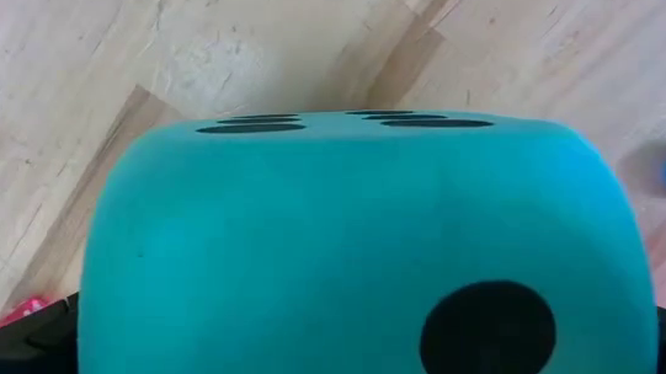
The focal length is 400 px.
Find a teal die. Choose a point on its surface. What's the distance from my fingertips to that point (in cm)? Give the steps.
Where the fingertips would meet: at (339, 271), depth ≈ 10.9 cm
Teal die: at (365, 266), depth ≈ 5.0 cm
Ahead = object depth - fingertip depth = 5.0 - 10.9 = -5.9 cm
Right of the fingertips ≈ -0.2 cm
Down from the fingertips ≈ -1.1 cm
Total distance = sqrt(ahead^2 + right^2 + down^2) = sqrt((-5.9)^2 + (-0.2)^2 + (-1.1)^2) = 6.0 cm
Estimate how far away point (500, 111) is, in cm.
12.4
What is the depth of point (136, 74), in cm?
11.8
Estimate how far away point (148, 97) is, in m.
0.120
